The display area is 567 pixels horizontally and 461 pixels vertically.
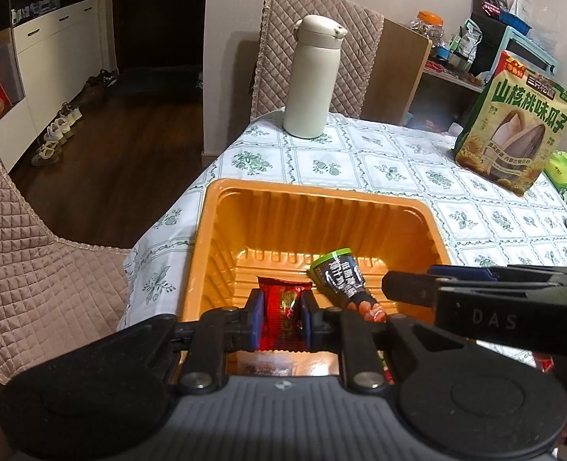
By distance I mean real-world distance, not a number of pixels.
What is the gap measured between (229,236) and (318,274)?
8.8 centimetres

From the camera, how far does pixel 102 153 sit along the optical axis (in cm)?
148.0

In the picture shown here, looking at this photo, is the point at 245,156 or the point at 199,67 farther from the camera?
the point at 199,67

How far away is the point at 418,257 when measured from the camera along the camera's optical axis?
0.257 m

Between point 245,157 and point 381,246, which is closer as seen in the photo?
point 381,246

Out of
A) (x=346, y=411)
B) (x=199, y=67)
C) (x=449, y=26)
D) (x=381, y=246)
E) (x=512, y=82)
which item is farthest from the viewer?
(x=199, y=67)

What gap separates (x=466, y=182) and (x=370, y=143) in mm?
186

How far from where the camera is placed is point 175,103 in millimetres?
1935

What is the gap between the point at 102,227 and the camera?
1.156 metres

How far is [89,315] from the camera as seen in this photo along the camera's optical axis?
50.8cm

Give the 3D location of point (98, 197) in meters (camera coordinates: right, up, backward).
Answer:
(-0.928, 0.160, -1.260)

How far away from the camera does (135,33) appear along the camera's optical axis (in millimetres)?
2021

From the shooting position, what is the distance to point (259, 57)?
883mm

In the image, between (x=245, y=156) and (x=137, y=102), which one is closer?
(x=245, y=156)

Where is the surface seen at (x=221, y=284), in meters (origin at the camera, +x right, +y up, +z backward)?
(-0.048, -0.042, -0.223)

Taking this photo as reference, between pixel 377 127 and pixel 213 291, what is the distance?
1.455 ft

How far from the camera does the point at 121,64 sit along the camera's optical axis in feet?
7.348

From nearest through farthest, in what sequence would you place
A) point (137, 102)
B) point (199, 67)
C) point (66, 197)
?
point (66, 197) → point (137, 102) → point (199, 67)

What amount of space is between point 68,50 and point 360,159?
93.70 inches

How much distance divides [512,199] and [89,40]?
9.482 ft

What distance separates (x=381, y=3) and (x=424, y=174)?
964 mm

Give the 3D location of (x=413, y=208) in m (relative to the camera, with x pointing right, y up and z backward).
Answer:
(0.127, 0.021, -0.265)

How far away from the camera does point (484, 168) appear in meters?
0.453
